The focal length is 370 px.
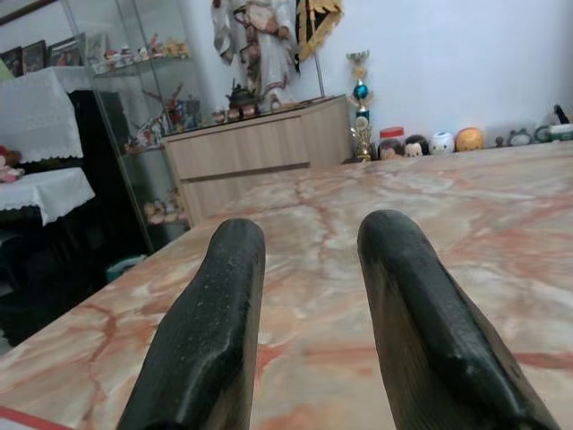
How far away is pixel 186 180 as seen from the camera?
143.6cm

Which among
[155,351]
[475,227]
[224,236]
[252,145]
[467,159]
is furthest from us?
[252,145]

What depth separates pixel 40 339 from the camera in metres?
0.459

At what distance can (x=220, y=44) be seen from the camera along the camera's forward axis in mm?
1509

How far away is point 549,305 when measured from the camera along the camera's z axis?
1.053ft

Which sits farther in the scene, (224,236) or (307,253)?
(307,253)

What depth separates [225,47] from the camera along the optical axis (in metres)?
1.504

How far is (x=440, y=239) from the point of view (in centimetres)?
48.6

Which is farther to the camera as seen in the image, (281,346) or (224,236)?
(281,346)

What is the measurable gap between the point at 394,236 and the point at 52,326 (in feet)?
1.776

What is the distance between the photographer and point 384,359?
0.091 meters

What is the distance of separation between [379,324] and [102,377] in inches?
14.11

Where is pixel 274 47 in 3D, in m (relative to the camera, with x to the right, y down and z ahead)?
(-0.046, -0.675, 1.461)

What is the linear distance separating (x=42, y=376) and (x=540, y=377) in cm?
45.8

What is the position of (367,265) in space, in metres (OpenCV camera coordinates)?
(0.022, 0.014, 0.098)

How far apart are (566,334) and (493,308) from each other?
57 millimetres

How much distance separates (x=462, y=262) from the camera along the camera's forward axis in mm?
419

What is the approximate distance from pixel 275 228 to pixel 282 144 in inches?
24.30

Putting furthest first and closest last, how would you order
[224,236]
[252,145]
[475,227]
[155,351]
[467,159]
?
[252,145] → [467,159] → [475,227] → [224,236] → [155,351]

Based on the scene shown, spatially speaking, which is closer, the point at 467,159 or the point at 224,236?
the point at 224,236

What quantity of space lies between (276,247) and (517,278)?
12.82 inches

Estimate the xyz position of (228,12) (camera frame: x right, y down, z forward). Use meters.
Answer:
(-0.228, -0.806, 1.441)

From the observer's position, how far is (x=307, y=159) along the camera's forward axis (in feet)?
3.939
